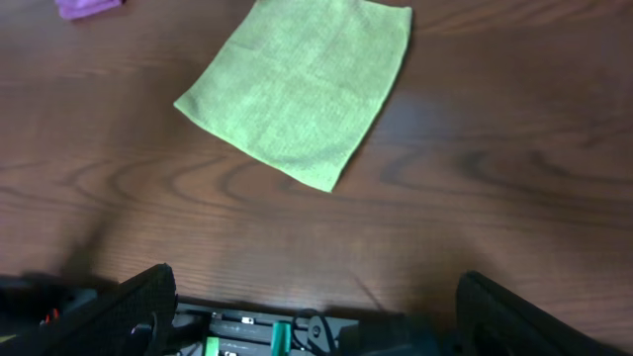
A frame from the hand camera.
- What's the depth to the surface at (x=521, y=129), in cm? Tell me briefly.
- Measured from the camera, the surface at (x=521, y=129) is 38.4 centimetres away.
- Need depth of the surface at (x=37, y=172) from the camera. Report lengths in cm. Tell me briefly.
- From the lens, the surface at (x=37, y=172) is about 57.9 centimetres away.
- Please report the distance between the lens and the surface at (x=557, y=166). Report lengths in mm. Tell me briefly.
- The range from the camera to the surface at (x=557, y=166) is 361 millimetres.
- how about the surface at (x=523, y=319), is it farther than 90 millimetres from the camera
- nope
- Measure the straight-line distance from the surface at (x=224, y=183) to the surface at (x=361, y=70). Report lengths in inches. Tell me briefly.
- The surface at (x=224, y=183) and the surface at (x=361, y=70) are 10.2 inches apart.
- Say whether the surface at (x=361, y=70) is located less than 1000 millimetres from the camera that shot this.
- yep
